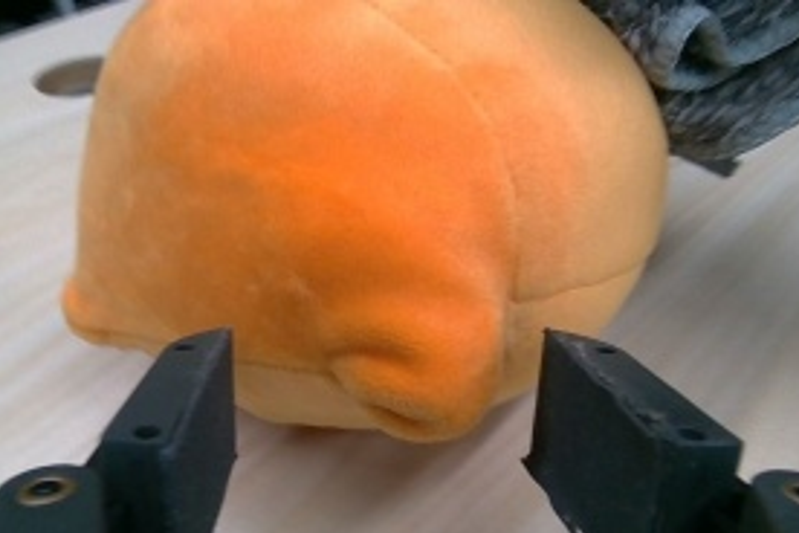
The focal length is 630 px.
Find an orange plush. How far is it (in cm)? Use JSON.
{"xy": [371, 175], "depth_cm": 11.2}
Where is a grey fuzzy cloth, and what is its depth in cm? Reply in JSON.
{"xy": [748, 62], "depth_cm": 13.3}
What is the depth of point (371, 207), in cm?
11.2
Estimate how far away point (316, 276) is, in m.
0.12
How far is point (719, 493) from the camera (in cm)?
7.0
